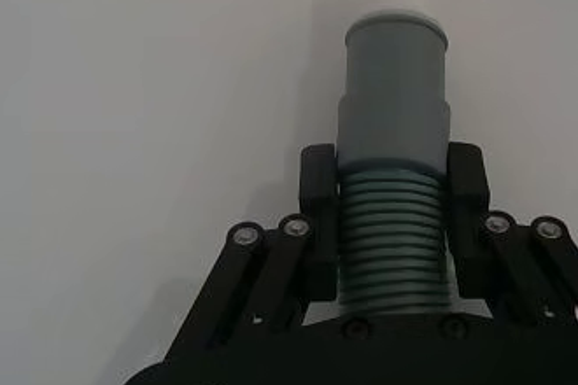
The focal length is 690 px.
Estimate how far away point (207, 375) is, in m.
0.10
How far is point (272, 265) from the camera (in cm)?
14.0
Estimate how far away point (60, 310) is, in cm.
14.6
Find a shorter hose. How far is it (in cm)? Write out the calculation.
Location: (394, 86)
Endpoints: (338, 161), (445, 161)
Span in pixels = 445 − 338 = 107 px
Actual span ≈ 2.4 cm
Distance = focal length × actual span / span in pixels = 690 × 2.4 / 107 = 15.5 cm
